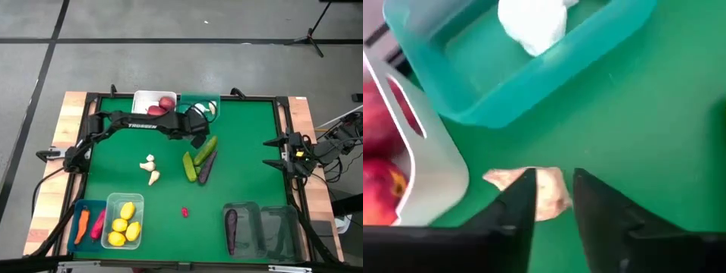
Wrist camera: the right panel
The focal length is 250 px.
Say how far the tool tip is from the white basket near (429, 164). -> roughly 85mm
